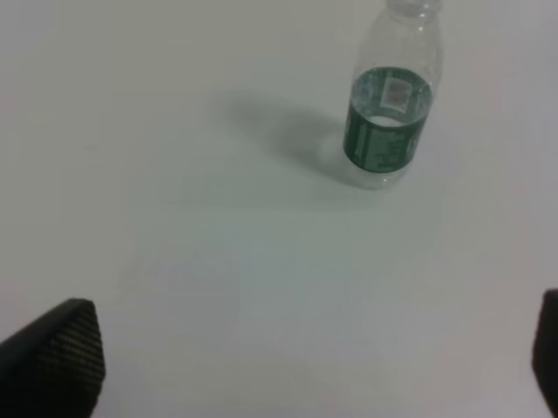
Now find how far the spot at pixel [387, 130] is from the spot at pixel [514, 40]. (Unit: cm) Answer in JSON.
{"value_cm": 29}
Tell me the distance between the spot at pixel [59, 265] and the spot at pixel [276, 322]. (Unit: cm) Answer in JSON.
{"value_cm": 16}
For the log: distance between the spot at pixel [432, 394] and the spot at pixel [83, 24] (cm)? Answer in JSON.
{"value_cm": 49}
Quick one: depth of the spot at pixel [83, 24] (cm)? Answer in JSON.
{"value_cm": 56}
